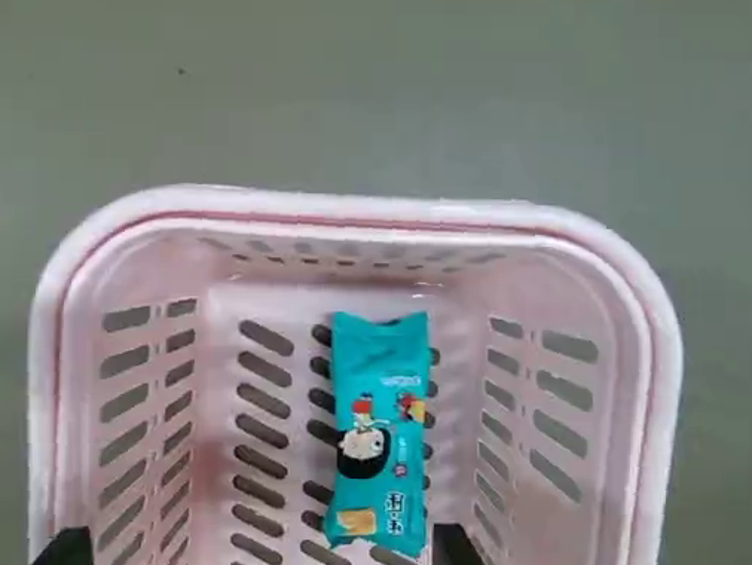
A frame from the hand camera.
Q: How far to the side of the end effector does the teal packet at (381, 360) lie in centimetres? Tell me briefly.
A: 5.0 cm right, roughly.
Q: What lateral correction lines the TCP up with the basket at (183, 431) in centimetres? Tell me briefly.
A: Around 5.3 cm left.
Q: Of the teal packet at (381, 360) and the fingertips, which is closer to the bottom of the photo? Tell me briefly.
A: The fingertips are nearer the bottom of the photo than the teal packet at (381, 360).
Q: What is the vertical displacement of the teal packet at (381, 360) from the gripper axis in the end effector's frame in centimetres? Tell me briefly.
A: A correction of 2.1 cm up.
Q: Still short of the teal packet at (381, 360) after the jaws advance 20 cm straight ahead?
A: No
